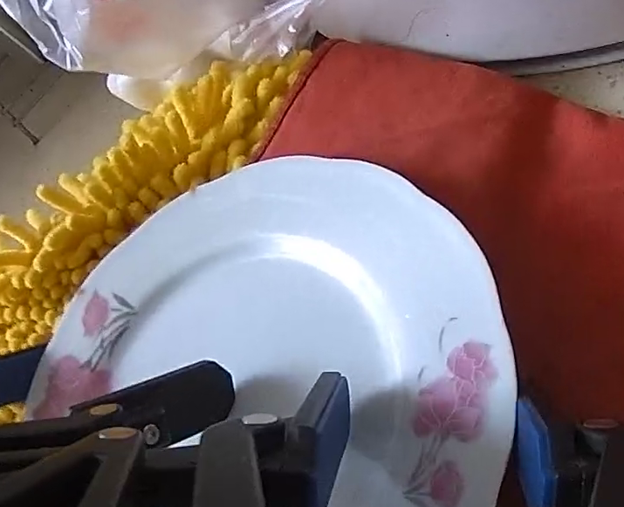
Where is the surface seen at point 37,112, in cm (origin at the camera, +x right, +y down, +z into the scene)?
(-21.3, -10.5, 46.0)

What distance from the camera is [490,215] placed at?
7.67 inches

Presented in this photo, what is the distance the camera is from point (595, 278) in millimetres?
173

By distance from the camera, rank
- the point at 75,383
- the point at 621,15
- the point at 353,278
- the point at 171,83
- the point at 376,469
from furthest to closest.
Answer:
the point at 171,83, the point at 75,383, the point at 621,15, the point at 353,278, the point at 376,469

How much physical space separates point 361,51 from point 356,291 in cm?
11.9

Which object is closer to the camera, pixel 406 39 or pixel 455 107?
pixel 455 107

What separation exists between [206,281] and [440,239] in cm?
8.2

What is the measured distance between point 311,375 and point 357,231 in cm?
3.9

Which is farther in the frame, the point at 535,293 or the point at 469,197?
the point at 469,197

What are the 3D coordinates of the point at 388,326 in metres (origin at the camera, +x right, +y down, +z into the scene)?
(0.018, 0.017, 0.154)

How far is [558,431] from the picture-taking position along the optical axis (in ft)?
0.321

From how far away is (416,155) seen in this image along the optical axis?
0.212 meters

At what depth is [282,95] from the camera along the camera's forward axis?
0.847ft

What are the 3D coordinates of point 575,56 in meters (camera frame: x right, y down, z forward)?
(0.095, -0.073, 0.217)

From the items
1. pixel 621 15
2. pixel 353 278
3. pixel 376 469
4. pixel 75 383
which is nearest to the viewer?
pixel 376 469

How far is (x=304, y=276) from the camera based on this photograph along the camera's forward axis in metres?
0.178

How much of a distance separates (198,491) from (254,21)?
0.636 ft

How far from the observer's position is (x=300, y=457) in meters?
0.100

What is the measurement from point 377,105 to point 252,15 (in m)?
0.061

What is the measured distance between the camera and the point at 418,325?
0.147 m

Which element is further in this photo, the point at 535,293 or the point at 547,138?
the point at 547,138

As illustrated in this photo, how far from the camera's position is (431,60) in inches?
9.04

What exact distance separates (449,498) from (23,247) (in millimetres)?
227
